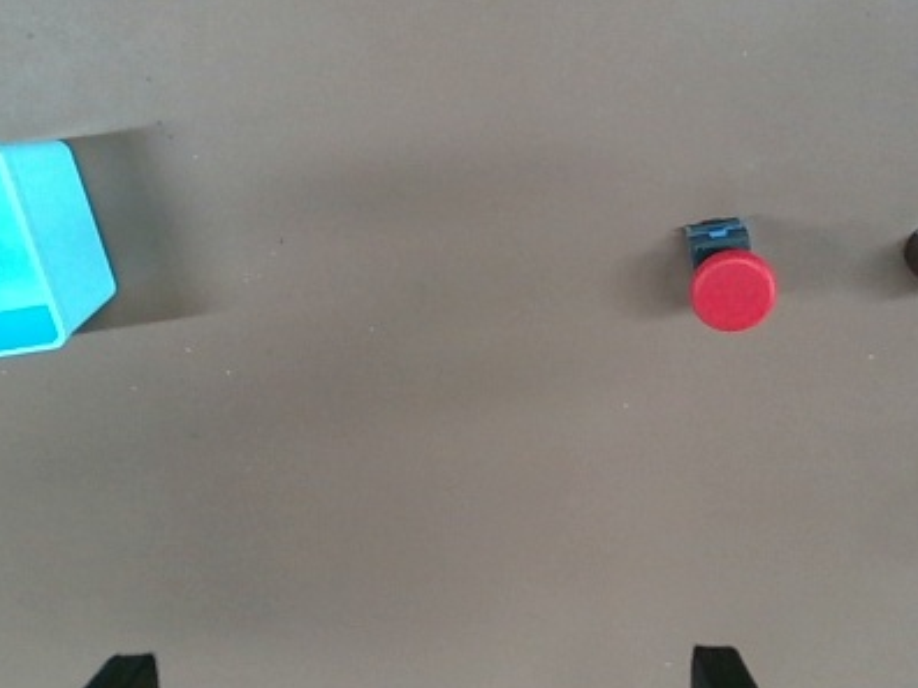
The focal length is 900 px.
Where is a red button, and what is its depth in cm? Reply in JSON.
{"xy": [736, 288], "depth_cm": 40.4}
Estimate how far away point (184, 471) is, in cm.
56.9
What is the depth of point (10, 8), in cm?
48.0
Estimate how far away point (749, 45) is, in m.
0.439
